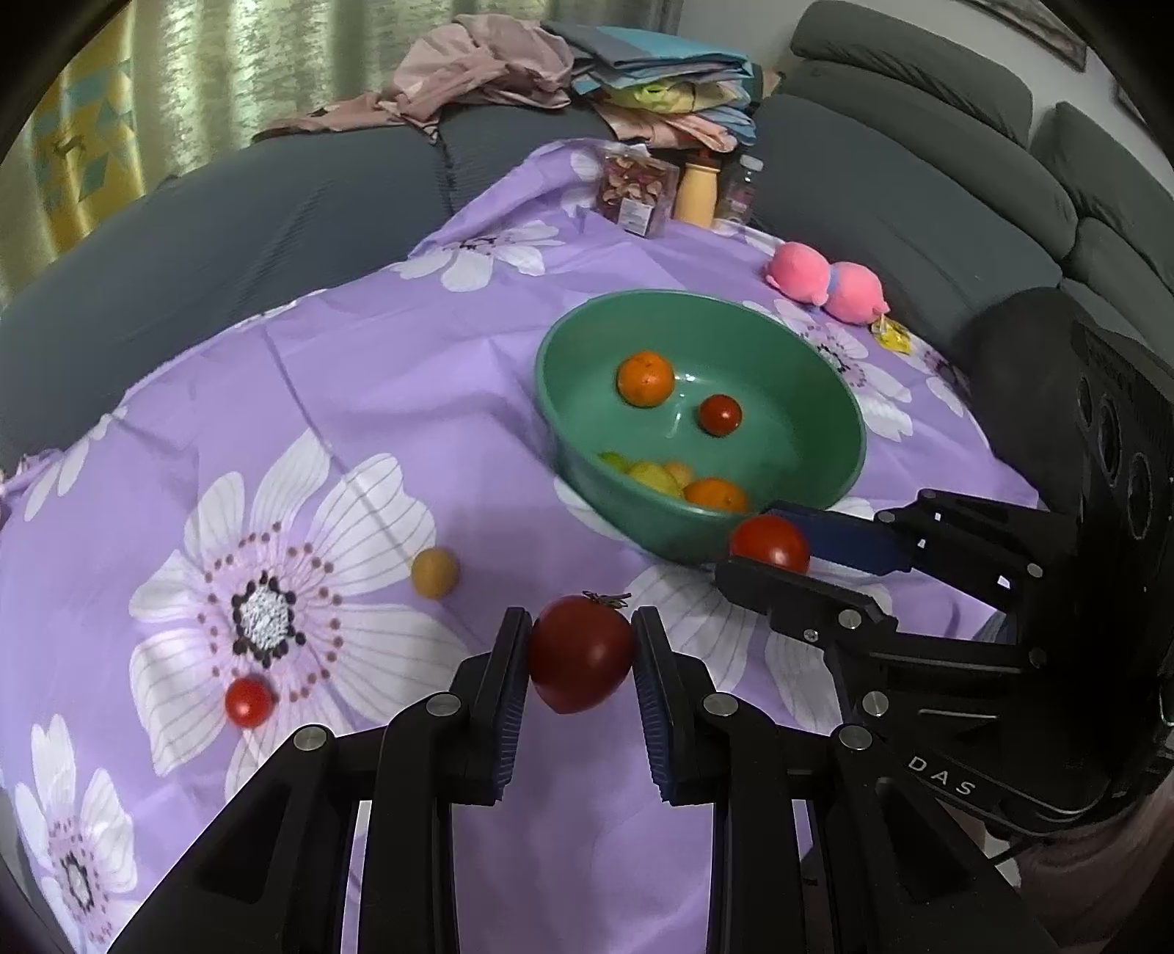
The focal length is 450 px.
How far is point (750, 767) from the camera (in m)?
0.06
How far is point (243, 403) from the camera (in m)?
0.30
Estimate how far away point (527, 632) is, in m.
0.11
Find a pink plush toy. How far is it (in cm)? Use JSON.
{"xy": [826, 283], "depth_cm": 48.9}
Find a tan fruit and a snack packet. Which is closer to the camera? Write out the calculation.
Tan fruit: at (435, 574), depth ≈ 22.5 cm
Snack packet: at (637, 188), depth ≈ 50.7 cm
Comparison: 22.5 < 50.7
Answer: tan fruit
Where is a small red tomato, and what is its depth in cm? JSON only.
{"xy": [248, 701], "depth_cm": 16.7}
